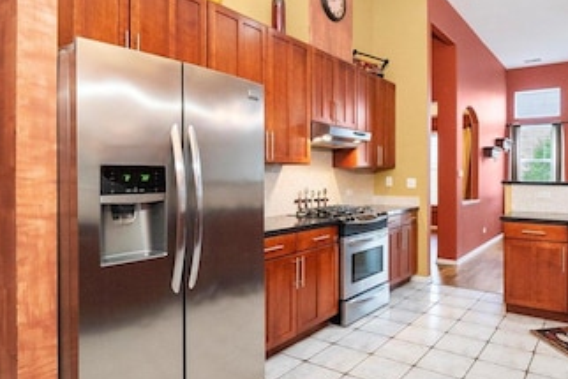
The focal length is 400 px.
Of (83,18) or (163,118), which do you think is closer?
(163,118)

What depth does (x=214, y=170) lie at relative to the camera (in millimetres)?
2177

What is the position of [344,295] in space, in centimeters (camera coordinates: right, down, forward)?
(60, 96, 360)

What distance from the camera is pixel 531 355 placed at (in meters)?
2.65

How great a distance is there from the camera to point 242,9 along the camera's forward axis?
12.8 feet

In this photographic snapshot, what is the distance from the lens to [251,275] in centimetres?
238

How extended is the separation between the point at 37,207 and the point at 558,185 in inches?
162

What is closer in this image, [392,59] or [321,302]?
[321,302]

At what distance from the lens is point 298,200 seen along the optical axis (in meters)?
4.27

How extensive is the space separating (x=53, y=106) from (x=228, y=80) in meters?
0.78

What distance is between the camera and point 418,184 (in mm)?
4927

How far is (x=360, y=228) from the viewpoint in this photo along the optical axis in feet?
12.2

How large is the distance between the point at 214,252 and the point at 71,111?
874 mm

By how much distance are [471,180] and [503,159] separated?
206 centimetres

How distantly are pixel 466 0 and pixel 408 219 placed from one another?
10.9 feet

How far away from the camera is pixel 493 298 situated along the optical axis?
13.0 feet

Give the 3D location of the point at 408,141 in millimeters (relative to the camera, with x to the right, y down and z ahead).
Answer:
(1665, -614, 5031)

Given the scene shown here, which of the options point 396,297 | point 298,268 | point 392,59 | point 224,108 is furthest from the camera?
point 392,59

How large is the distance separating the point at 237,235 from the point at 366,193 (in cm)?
328

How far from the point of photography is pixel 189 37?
294 cm

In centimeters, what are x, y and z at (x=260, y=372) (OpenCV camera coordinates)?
(-10, 109, 244)

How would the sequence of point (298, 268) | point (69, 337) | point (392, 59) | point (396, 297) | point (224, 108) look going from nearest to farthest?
point (69, 337) < point (224, 108) < point (298, 268) < point (396, 297) < point (392, 59)

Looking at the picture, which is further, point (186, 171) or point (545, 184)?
point (545, 184)
